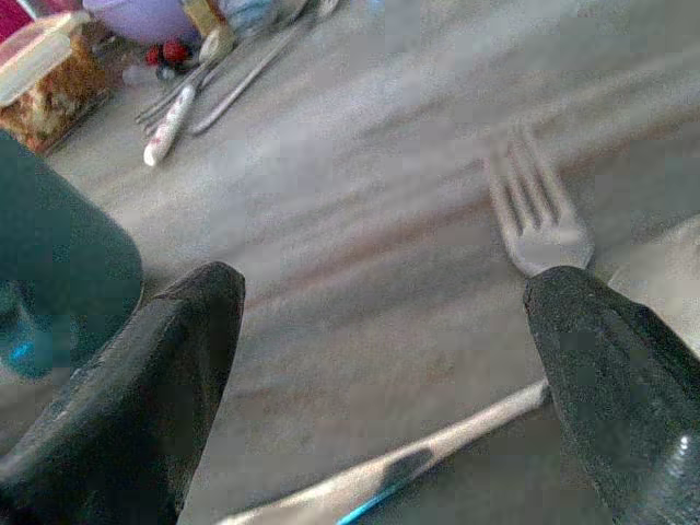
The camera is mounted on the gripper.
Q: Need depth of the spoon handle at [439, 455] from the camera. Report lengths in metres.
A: Depth: 0.113m.
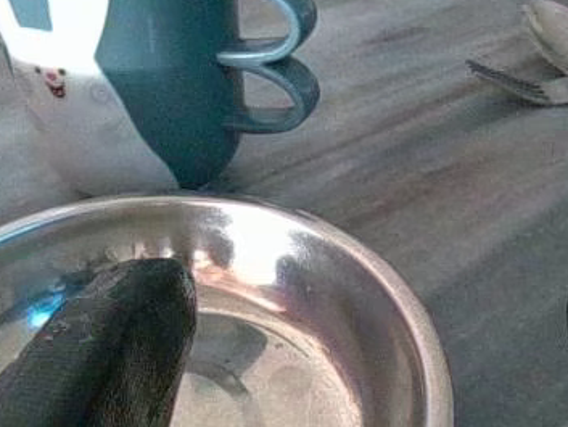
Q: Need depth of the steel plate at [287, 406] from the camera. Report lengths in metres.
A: Depth: 0.165m.
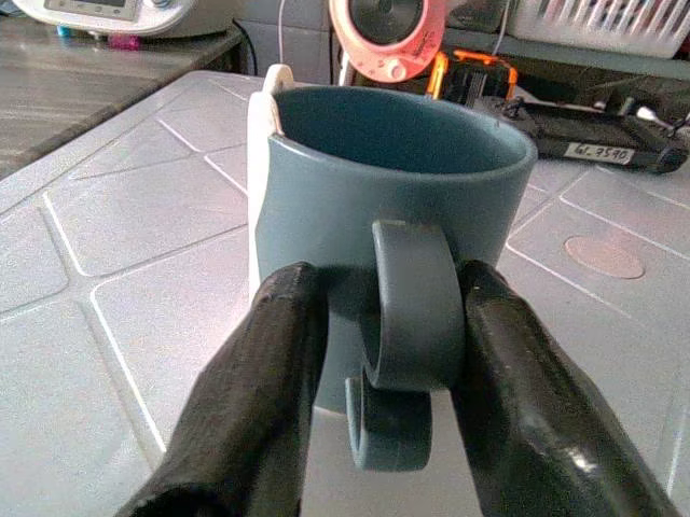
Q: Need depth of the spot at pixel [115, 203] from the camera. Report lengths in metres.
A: Depth: 0.253m.
